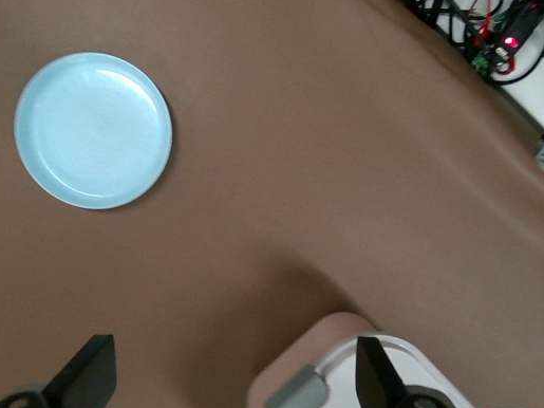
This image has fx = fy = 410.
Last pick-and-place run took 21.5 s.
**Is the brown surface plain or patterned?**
plain, no pattern

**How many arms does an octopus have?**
eight

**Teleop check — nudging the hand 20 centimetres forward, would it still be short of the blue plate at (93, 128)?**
yes

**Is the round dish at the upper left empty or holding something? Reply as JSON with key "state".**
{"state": "empty"}

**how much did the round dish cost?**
can't tell from the photo

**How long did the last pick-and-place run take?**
21.5 s

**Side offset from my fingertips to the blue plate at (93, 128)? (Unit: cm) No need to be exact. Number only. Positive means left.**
+20

